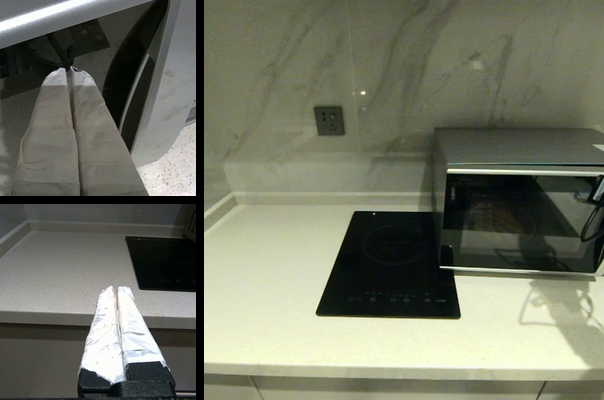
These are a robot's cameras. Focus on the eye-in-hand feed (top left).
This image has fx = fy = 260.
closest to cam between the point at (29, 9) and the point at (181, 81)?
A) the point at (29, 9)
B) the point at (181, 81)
A
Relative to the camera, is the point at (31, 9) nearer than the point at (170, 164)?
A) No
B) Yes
B
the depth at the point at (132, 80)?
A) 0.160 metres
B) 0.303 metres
A
